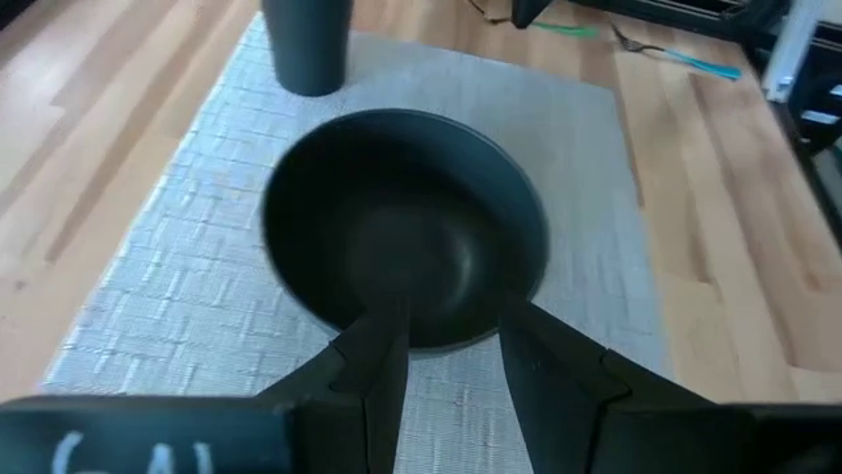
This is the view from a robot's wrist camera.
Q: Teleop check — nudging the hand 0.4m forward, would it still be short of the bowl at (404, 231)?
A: Nope.
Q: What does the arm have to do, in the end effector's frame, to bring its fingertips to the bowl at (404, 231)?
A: Left: 0.024m, down: 0.038m, forward: 0.181m.
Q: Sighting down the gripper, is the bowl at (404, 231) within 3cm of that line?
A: Nope.
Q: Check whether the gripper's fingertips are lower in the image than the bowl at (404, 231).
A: Yep.
